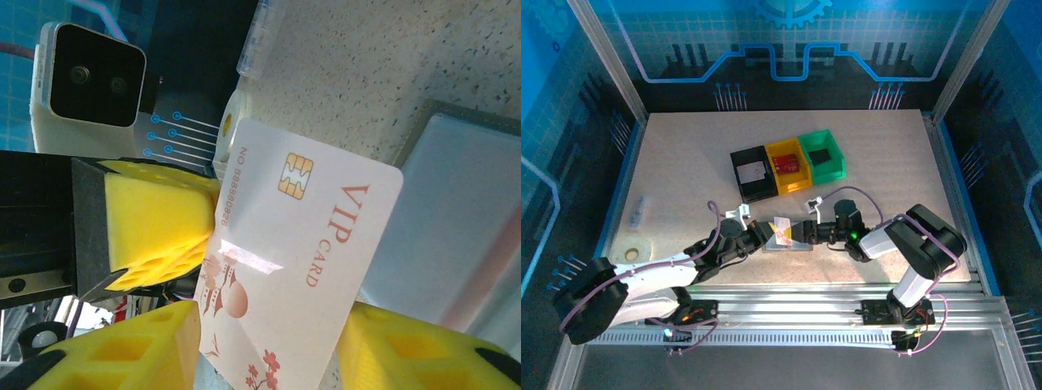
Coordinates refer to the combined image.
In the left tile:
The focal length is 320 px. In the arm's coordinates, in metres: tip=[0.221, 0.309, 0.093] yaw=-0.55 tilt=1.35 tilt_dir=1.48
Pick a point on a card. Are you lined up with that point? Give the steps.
Card: at (301, 260)
Spot straight below the gripper: (272, 317)
Error right in the image ≈ 0.017 m
Error up in the image ≈ 0.011 m
Image right, in the arm's axes = (cos(yaw), sin(yaw)) = (cos(-0.55), sin(-0.55)) = (0.853, -0.523)
Image up, in the arm's axes = (-sin(yaw), cos(yaw)) = (0.523, 0.853)
Move = error right × image right + error up × image up = 0.017 × (0.853, -0.523) + 0.011 × (0.523, 0.853) = (0.020, 0.000) m
New position = tip + move = (0.221, 0.309) + (0.020, 0.000) = (0.241, 0.309) m
Distance to move = √(0.020² + 0.000²) = 0.02000 m
Lined up (within 0.02 m)? 0.02000 ≥ 0.02, so no
